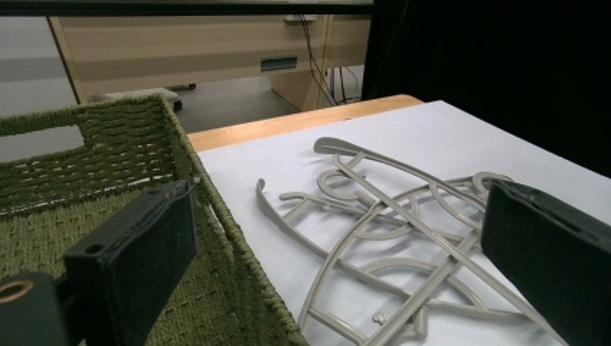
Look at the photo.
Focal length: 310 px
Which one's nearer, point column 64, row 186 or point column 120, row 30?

point column 64, row 186

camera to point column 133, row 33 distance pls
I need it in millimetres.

1206 mm

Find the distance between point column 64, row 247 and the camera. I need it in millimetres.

303 mm

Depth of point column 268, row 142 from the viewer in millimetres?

512 mm

